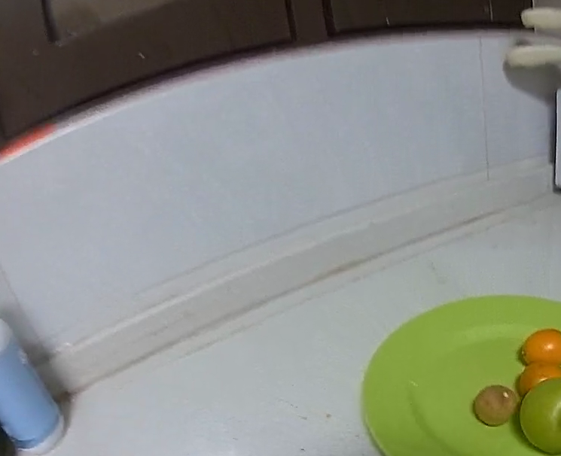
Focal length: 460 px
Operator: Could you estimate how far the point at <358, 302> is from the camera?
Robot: about 18.1 inches
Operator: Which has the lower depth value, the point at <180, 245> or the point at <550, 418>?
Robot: the point at <550, 418>
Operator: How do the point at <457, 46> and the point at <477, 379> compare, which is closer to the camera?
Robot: the point at <477, 379>
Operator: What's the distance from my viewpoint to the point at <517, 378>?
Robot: about 11.8 inches
